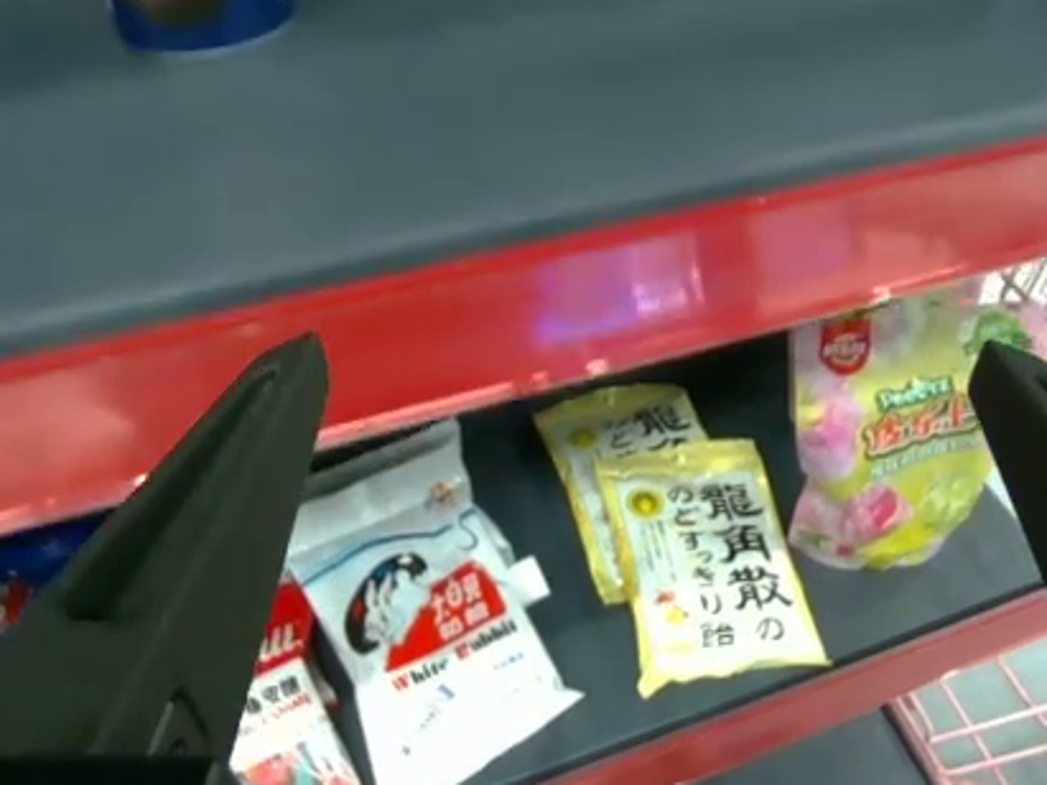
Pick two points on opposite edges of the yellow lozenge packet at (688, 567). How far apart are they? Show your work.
True size ~ 11.8 cm
Edges: (628, 579), (786, 548)
Size in the image = sqrt((786 - 628)**2 + (579 - 548)**2) = 161 px
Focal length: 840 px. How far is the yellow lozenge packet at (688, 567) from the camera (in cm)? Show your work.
Distance from the camera = focal length * true size / size in the image = 840 * 11.8 / 161 = 61.6 cm
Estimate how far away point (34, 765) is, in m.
0.062
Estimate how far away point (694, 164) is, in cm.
23.6
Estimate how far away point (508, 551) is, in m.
0.612
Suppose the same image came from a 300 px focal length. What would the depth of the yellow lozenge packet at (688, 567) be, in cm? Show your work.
Distance from the camera = focal length * true size / size in the image = 300 * 11.8 / 161 = 22.0 cm
